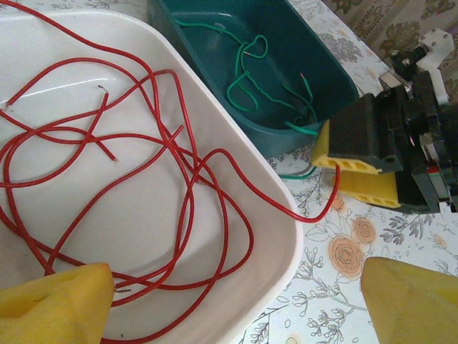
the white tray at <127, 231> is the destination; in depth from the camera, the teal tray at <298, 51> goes closer
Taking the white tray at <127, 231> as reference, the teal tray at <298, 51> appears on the right side in the photo.
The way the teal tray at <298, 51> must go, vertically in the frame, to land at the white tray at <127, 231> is down.
